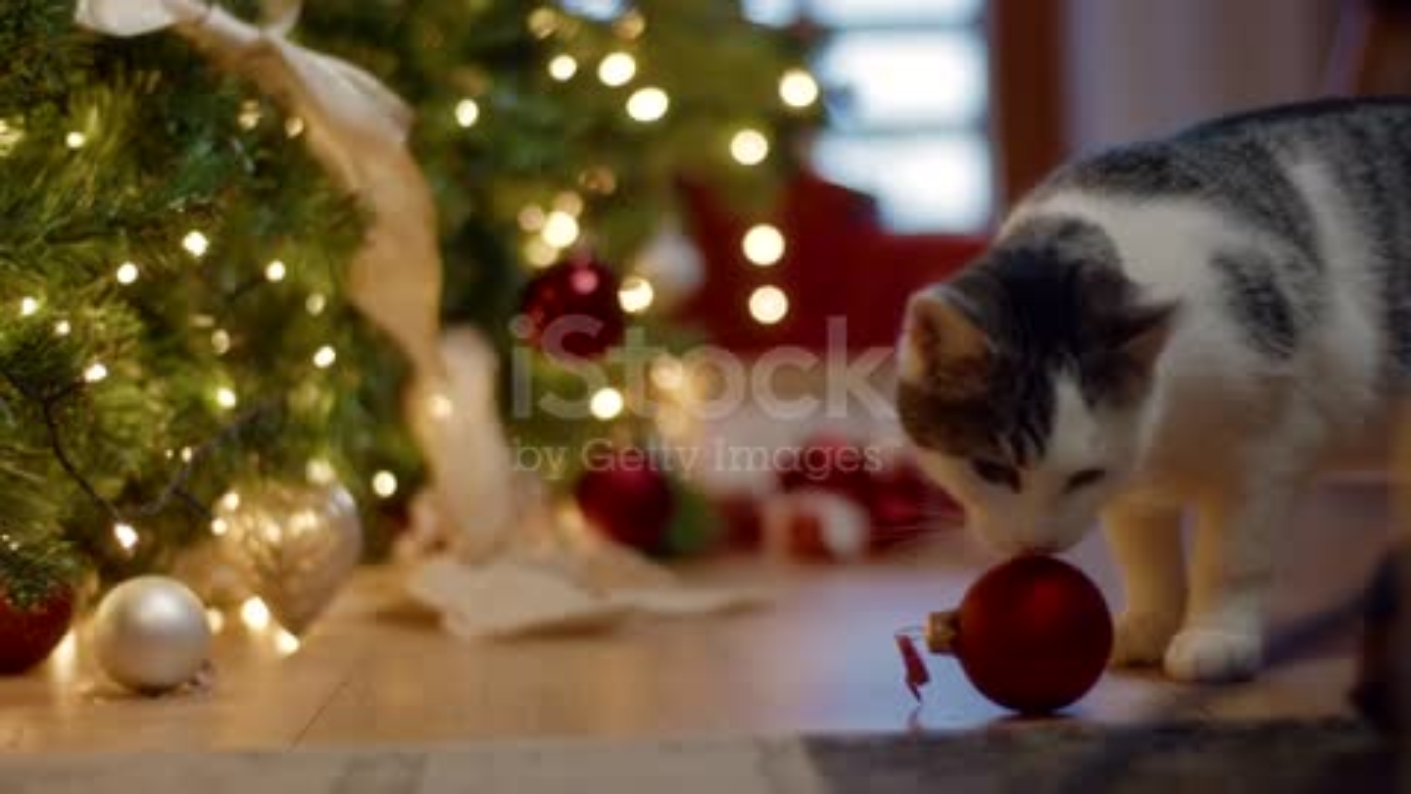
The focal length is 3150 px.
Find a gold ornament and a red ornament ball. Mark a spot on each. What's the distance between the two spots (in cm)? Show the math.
Gold ornament: pixel (292, 545), depth ≈ 169.7 cm
Red ornament ball: pixel (1030, 633), depth ≈ 144.8 cm
Difference across the image ≈ 37.3 cm
Depth difference = 169.7 − 144.8 = 24.9 cm
Distance = √(difference across the image² + depth difference²) = √(37.3² + 24.9²) = 44.8 cm
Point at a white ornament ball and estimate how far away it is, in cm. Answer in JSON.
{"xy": [151, 633], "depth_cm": 155.5}
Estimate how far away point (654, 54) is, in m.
2.06
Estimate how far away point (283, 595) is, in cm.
171.2
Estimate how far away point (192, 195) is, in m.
1.58
